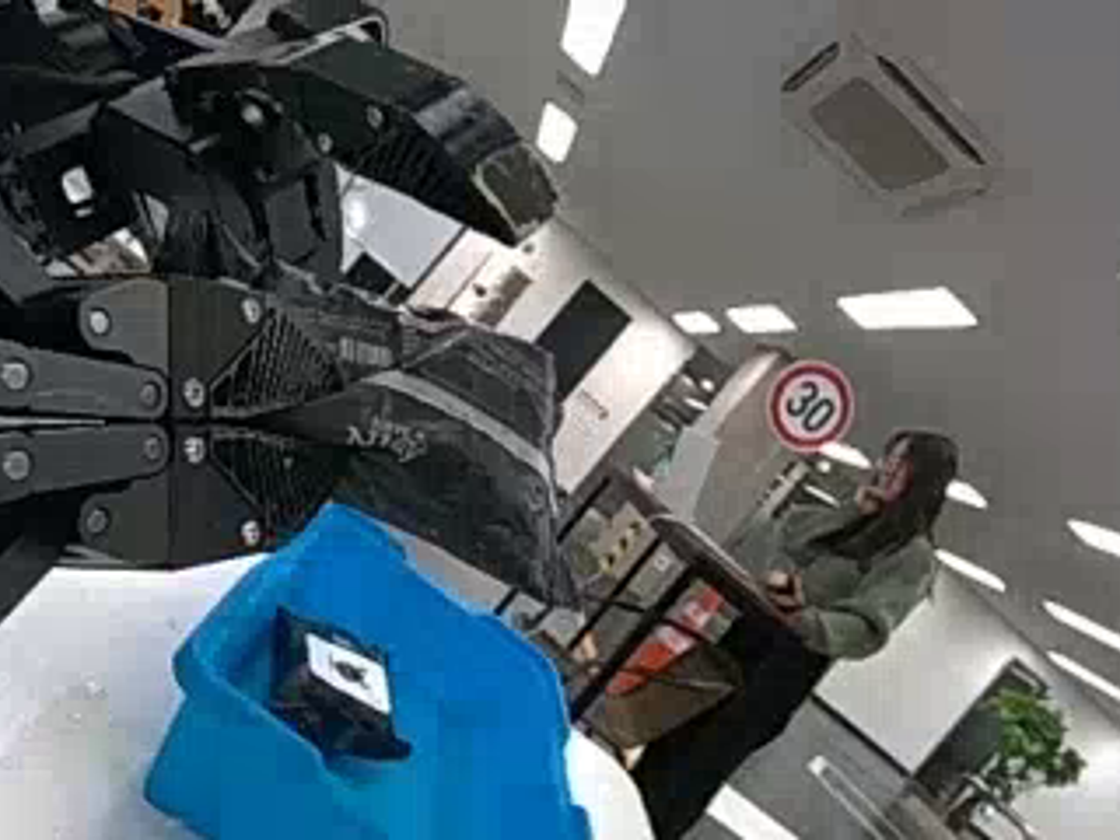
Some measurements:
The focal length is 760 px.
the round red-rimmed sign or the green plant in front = The round red-rimmed sign.
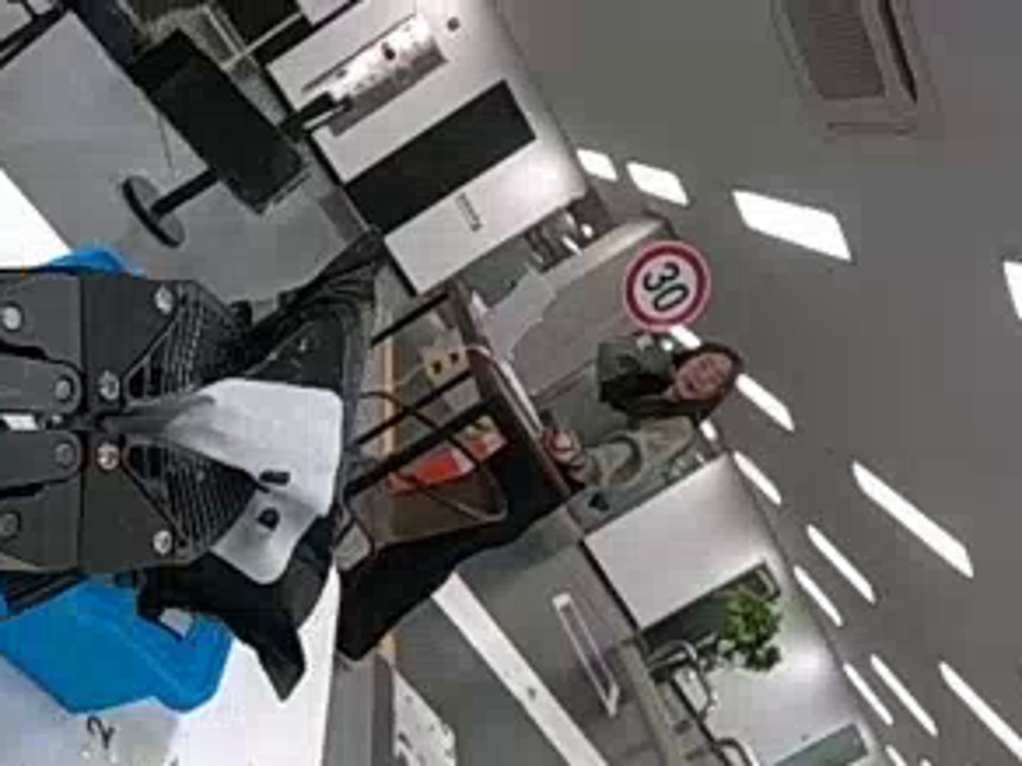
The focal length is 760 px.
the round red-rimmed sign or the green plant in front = The round red-rimmed sign.
